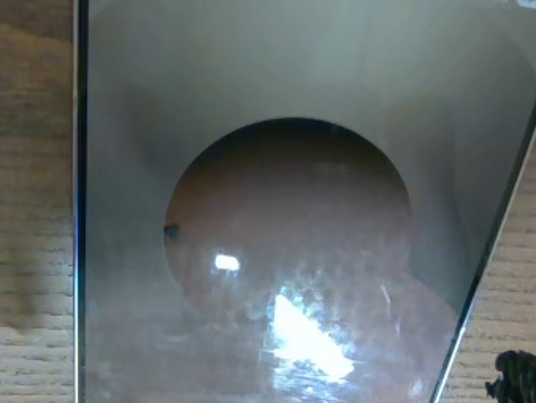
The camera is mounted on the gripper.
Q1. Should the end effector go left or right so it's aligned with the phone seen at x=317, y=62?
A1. right

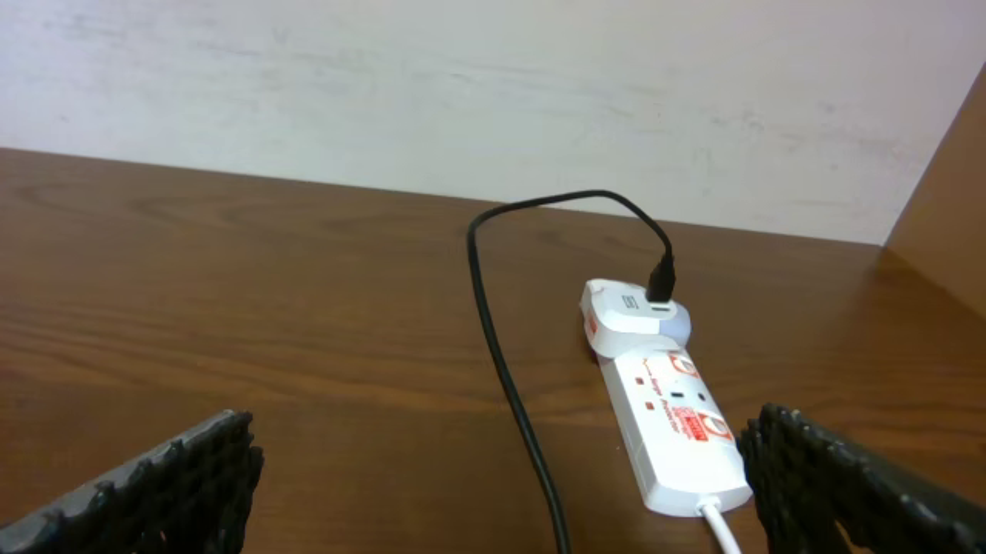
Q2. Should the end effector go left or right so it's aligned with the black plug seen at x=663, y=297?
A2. right

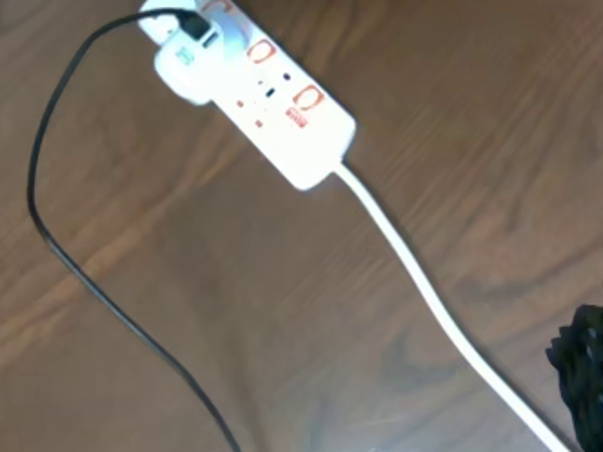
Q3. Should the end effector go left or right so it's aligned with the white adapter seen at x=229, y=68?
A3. left

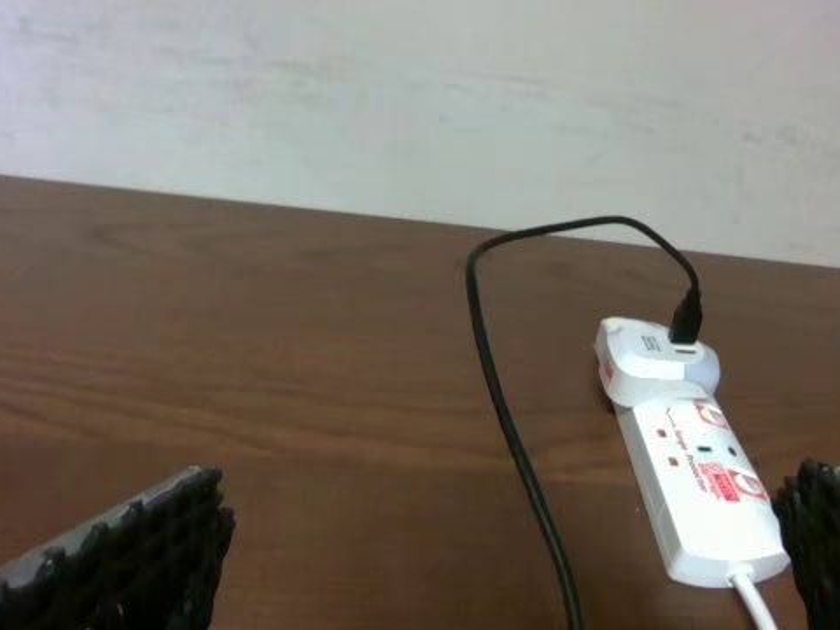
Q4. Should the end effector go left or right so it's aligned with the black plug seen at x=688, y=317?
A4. right

